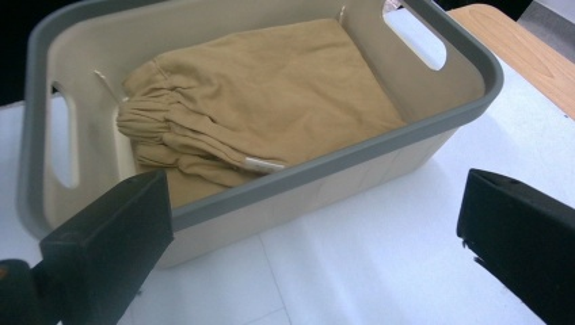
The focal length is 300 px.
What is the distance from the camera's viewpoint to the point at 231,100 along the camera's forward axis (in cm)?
22.6

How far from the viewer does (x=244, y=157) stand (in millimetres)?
207

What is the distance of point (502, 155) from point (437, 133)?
0.431 feet

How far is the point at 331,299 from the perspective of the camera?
191 millimetres

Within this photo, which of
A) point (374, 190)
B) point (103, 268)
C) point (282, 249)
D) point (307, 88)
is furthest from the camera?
point (307, 88)

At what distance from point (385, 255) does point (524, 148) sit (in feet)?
0.535

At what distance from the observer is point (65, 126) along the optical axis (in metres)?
0.262

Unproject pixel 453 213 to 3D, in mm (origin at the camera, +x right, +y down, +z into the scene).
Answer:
(126, 39, 221)

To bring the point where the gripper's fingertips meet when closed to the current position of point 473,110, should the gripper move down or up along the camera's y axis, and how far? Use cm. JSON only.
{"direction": "up", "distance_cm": 3.5}

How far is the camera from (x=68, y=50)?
0.706 feet

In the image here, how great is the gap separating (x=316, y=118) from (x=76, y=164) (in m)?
0.170

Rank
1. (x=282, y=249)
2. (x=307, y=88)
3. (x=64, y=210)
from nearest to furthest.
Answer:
1. (x=64, y=210)
2. (x=282, y=249)
3. (x=307, y=88)

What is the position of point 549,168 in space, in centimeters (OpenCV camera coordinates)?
(21.7, 0.5, 24.2)

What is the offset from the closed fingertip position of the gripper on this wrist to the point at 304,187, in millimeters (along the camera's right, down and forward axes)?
(1, 8, 51)

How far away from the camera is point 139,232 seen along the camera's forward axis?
7.2 cm

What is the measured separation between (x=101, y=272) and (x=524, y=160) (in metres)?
0.303

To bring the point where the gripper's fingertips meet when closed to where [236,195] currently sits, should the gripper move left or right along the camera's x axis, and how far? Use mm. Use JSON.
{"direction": "left", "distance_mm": 32}

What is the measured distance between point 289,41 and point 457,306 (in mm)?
244

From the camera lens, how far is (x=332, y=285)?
0.196m

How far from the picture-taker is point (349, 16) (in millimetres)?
291

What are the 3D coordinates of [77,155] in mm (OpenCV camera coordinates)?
(-134, -4, 188)

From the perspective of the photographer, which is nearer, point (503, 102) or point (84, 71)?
point (84, 71)

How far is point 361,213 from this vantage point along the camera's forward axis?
22.2cm

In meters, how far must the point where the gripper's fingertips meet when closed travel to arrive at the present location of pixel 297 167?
0.028

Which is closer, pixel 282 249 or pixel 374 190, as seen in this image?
pixel 282 249

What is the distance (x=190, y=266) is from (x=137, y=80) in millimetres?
157

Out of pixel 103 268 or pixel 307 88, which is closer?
pixel 103 268
